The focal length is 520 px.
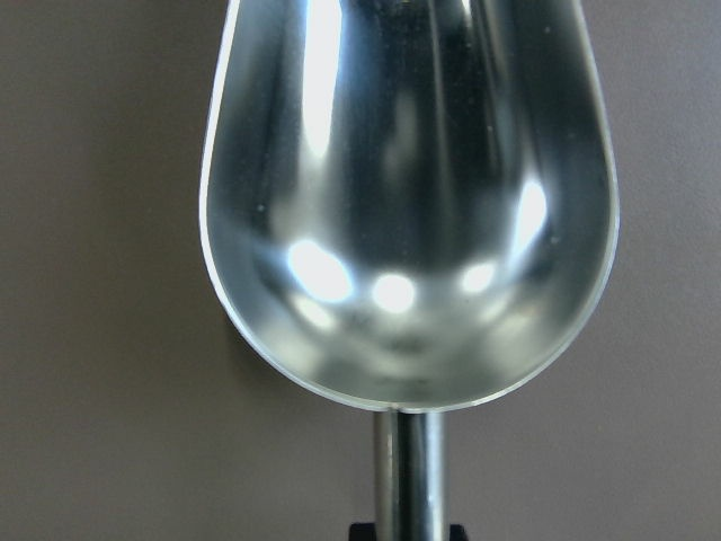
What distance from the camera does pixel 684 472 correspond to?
176 millimetres

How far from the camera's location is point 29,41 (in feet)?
0.52

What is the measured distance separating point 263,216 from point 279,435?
0.248ft

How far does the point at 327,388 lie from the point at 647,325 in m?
0.11

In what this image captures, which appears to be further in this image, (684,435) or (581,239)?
(684,435)

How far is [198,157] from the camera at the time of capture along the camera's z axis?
0.16 metres

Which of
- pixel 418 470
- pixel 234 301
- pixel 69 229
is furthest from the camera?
pixel 69 229

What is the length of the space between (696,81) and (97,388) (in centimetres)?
21.4

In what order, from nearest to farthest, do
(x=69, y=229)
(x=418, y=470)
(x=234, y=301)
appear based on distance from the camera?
(x=418, y=470) < (x=234, y=301) < (x=69, y=229)

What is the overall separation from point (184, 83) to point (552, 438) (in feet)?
0.54

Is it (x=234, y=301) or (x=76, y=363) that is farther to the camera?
(x=76, y=363)

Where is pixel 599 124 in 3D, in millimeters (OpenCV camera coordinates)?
(71, -43, 155)

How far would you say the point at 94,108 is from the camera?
161 mm

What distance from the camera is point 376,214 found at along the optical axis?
5.79 inches

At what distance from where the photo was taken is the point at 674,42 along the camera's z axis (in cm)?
15.7

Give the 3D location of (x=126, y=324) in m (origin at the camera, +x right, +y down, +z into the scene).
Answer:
(-0.077, 0.018, 0.170)

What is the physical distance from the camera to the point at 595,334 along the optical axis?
17.0 cm

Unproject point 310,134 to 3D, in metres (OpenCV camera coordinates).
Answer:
(-0.015, -0.038, 0.148)

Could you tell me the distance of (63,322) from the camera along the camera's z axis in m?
0.17

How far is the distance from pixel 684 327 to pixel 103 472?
7.86 inches

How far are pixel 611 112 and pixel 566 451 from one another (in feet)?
0.36

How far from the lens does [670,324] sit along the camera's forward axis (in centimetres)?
16.9
